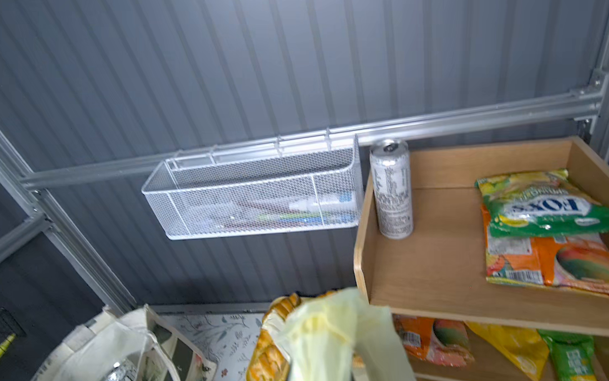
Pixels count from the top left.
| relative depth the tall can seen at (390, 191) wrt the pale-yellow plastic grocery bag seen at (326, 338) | 319mm. |
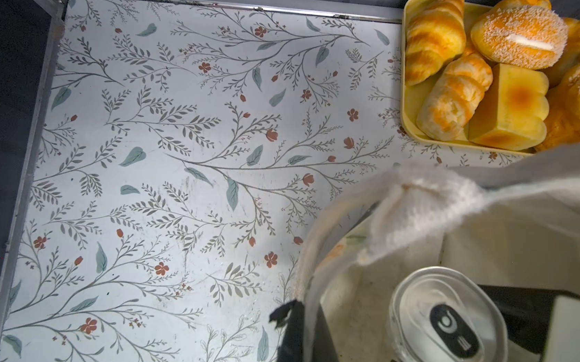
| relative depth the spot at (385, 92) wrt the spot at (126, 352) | 61mm. |
